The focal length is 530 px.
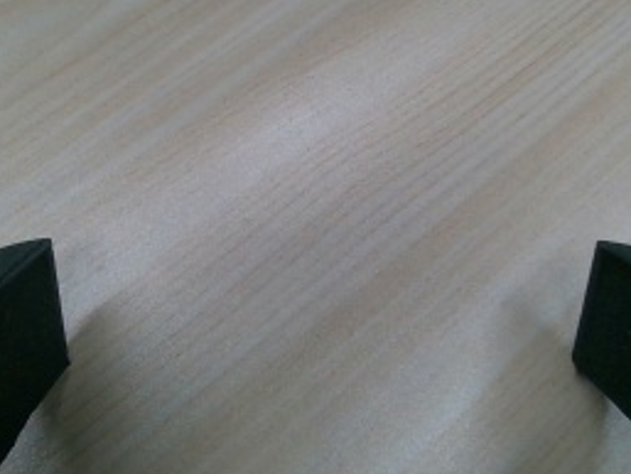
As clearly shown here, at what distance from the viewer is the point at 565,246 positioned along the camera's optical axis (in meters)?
0.152

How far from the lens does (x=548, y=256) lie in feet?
0.492

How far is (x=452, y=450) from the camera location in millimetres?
125

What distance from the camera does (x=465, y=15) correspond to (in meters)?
0.191

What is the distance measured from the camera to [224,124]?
0.532 ft

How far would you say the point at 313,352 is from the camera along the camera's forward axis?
133mm

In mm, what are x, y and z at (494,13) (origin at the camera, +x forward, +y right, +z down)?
(192, 62, -79)

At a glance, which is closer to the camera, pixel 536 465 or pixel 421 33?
pixel 536 465

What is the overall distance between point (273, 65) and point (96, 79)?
5.7 cm

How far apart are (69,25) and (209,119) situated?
6.5cm

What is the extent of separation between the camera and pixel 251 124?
0.534 ft

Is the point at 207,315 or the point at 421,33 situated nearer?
the point at 207,315

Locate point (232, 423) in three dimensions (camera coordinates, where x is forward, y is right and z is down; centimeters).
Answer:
(12.4, -2.0, 4.4)

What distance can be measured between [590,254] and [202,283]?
0.105m

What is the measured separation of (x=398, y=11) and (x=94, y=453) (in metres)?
0.168

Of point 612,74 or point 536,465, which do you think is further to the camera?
point 612,74

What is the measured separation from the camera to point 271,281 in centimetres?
14.0

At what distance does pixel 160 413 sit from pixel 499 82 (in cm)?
14.3

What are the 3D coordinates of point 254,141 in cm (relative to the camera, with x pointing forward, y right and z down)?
(16.0, -1.9, -2.9)

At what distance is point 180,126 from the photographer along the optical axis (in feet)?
0.526

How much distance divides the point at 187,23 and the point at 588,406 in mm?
164
